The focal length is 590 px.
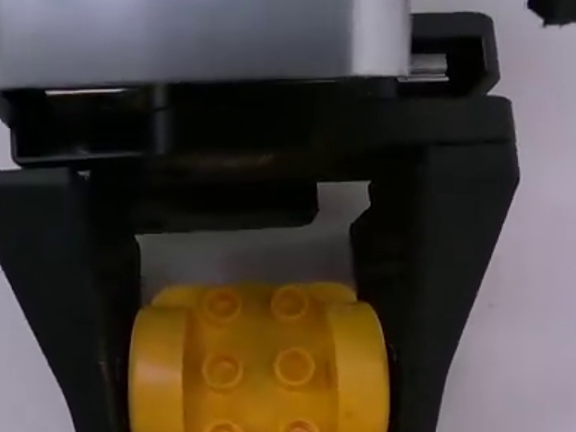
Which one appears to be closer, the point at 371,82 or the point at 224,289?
the point at 371,82

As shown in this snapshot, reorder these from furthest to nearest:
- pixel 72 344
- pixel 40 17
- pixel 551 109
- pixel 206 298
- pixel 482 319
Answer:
pixel 551 109 → pixel 482 319 → pixel 206 298 → pixel 72 344 → pixel 40 17

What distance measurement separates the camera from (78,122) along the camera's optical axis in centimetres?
10.7

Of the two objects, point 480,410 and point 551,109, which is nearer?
point 480,410

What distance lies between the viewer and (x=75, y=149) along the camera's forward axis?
0.344 feet

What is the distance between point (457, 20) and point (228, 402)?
0.293 feet

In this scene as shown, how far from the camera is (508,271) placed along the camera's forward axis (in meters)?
0.171

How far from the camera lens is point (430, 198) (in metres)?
0.106

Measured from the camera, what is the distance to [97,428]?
0.359 feet

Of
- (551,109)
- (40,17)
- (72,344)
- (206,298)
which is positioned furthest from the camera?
(551,109)

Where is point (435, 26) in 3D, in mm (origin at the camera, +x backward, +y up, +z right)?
(-116, 36, 28)

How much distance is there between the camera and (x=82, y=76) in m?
0.061

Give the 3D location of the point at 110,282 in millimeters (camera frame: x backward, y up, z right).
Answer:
(-116, -13, -36)

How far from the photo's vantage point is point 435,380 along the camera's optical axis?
11.7 cm

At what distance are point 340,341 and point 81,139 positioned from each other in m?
0.065

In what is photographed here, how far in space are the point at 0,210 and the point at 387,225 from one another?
3.02 inches

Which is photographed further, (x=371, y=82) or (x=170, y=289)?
(x=170, y=289)

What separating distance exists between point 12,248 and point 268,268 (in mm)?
84

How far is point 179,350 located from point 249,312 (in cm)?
1.9

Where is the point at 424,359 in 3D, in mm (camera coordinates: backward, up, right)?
(-116, -29, 27)

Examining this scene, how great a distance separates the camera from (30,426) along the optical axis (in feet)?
0.472

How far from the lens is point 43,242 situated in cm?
10.1

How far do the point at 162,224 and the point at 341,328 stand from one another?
56 mm
